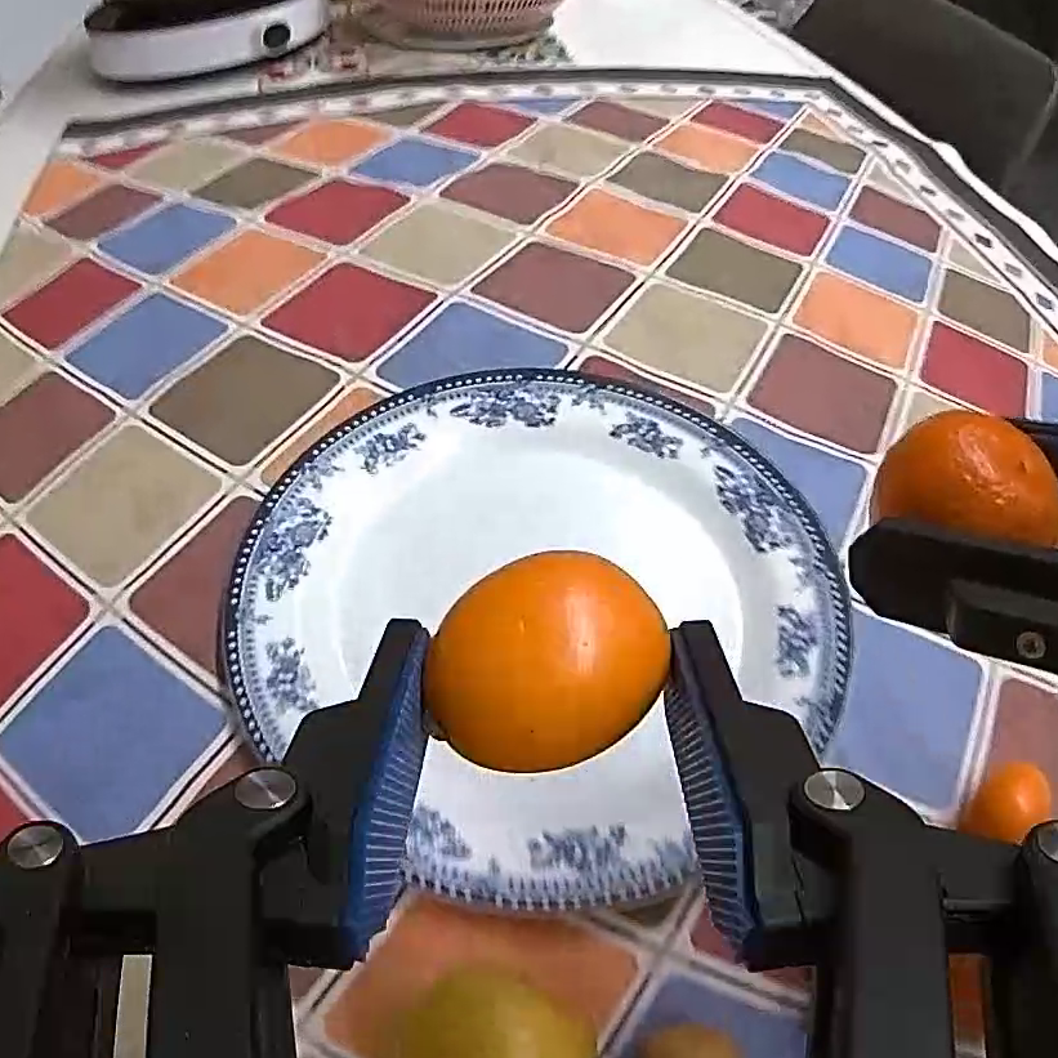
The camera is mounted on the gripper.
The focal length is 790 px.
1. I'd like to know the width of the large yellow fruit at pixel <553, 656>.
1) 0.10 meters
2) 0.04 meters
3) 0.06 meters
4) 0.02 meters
2) 0.04 meters
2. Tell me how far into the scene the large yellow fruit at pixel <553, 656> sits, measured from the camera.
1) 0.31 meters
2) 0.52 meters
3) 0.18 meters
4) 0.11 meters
4) 0.11 meters
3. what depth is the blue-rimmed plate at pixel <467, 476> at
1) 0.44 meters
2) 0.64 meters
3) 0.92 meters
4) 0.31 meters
4) 0.31 meters
